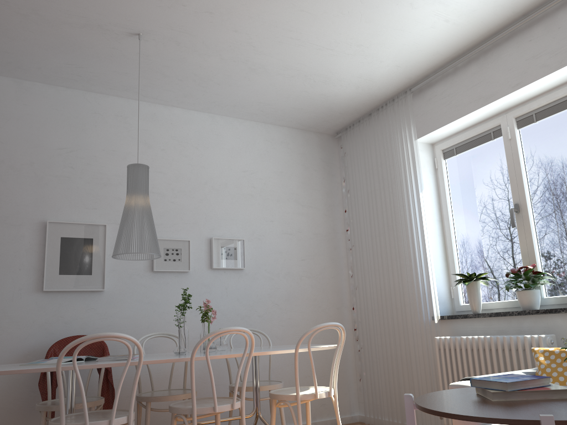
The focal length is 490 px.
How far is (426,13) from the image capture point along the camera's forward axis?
3279mm

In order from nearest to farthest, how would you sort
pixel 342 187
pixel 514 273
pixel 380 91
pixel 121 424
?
pixel 121 424
pixel 514 273
pixel 380 91
pixel 342 187

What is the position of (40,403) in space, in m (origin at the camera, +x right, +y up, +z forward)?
(-1.54, -1.16, 3.11)

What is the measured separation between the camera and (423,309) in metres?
3.96

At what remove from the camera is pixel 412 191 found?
13.7 feet

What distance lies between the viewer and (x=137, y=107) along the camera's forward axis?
427 centimetres

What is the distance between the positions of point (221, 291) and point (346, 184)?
169cm

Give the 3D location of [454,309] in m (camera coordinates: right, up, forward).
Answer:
(1.42, -0.74, 4.08)

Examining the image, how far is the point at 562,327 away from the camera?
10.0 feet

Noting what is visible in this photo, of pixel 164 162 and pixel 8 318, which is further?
pixel 164 162

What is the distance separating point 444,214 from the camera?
4224 mm

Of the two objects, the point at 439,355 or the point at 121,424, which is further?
the point at 439,355

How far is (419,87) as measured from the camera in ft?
13.8

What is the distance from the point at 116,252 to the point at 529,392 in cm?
231

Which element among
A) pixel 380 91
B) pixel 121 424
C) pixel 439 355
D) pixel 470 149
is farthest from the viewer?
pixel 380 91

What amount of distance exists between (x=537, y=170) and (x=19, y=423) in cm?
405

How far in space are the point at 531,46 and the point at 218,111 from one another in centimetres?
261

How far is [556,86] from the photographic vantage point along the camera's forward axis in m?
3.41

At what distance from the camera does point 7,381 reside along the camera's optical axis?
11.1 feet

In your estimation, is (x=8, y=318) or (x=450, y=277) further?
(x=450, y=277)

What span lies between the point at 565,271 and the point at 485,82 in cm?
149

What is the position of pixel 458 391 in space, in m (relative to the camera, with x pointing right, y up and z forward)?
(0.55, -0.54, 1.55)

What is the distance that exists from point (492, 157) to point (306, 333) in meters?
2.17
